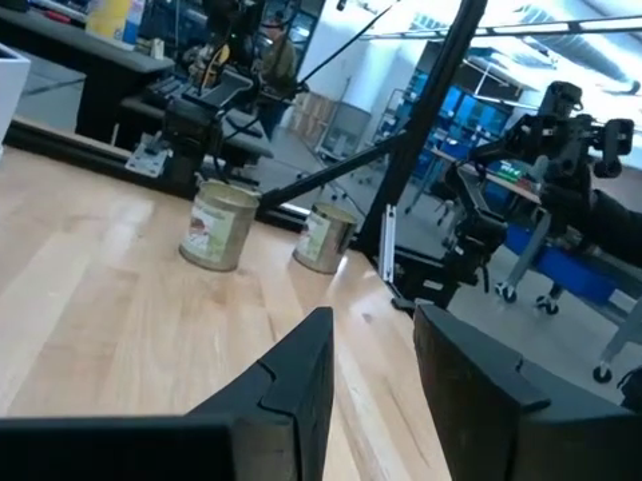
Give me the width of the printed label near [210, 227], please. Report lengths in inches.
My estimate is 1.9 inches.
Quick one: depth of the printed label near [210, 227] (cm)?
50.9 centimetres or so.
